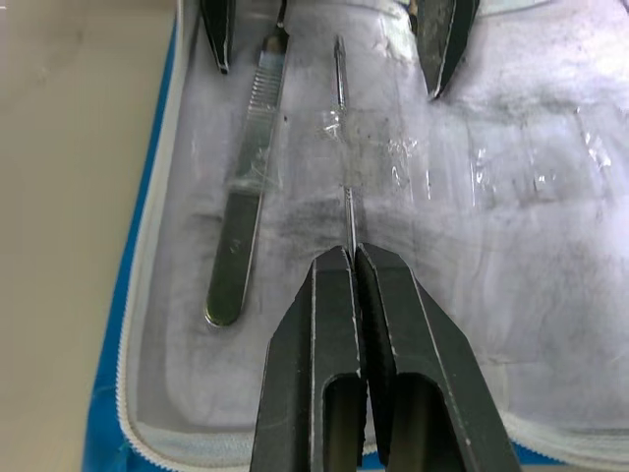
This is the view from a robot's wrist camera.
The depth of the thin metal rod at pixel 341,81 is 13 centimeters.
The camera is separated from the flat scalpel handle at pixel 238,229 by 11 centimeters.
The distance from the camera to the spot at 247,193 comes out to 11 centimeters.
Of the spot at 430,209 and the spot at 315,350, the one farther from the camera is the spot at 430,209.
